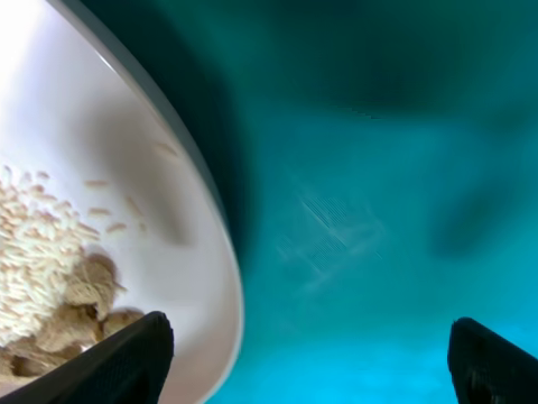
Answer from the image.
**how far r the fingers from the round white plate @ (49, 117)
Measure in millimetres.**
About 82mm from the round white plate.

